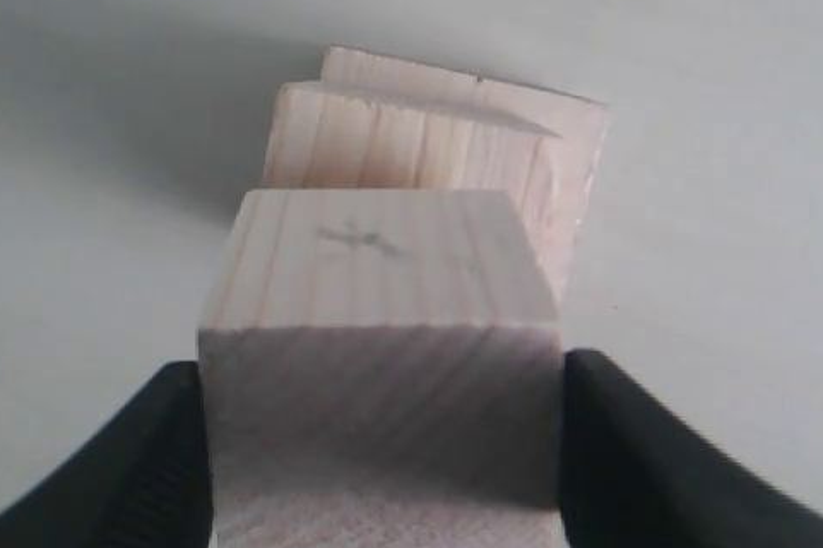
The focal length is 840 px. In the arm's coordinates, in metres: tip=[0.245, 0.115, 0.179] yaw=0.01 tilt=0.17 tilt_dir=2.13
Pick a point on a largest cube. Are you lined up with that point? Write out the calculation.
Largest cube: at (380, 357)
Going straight down, the gripper lands at: (379, 423)
Error right in the image ≈ 0.000 m
Error up in the image ≈ 0.013 m
Image right, in the arm's axes = (cos(yaw), sin(yaw)) = (cos(0.01), sin(0.01)) = (1.000, 0.010)
Image up, in the arm's axes = (-sin(yaw), cos(yaw)) = (-0.010, 1.000)
Move = error right · image right + error up · image up = 0.000 · (1.000, 0.010) + 0.013 · (-0.010, 1.000) = (0.000, 0.013) m
Goal = tip + move = (0.245, 0.115) + (0.000, 0.013) = (0.245, 0.128) m
Length of the move = √(0.000² + 0.013²) = 0.013 m
Lined up (within 0.02 m)? 0.013 < 0.02, so yes
